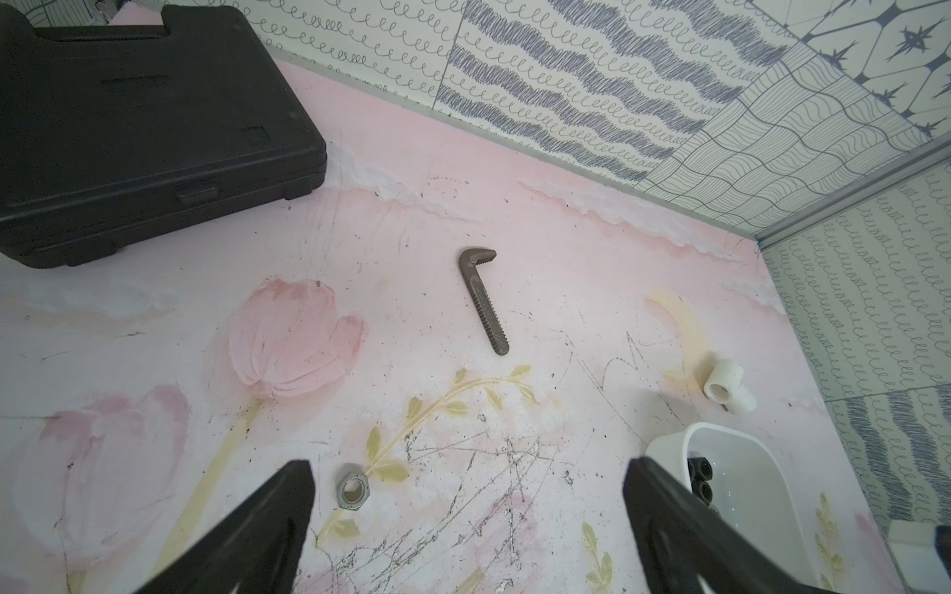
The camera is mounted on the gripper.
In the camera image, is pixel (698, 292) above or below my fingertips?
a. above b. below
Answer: a
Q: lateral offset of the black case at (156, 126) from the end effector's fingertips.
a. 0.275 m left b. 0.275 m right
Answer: a
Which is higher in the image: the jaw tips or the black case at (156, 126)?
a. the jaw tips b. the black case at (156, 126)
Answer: b
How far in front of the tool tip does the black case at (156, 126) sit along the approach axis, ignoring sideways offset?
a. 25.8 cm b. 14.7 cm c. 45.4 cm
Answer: a
